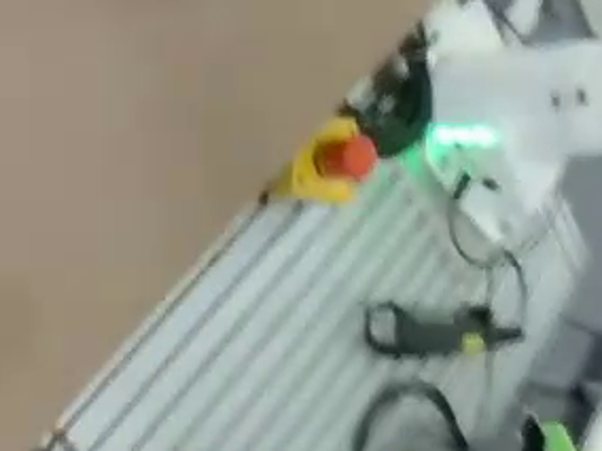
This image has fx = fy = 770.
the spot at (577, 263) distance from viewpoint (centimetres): 103.2
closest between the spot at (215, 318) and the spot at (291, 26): spot at (291, 26)
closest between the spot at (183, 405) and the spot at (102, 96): spot at (102, 96)
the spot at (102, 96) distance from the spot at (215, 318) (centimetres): 27.0
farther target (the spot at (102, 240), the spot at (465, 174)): spot at (465, 174)
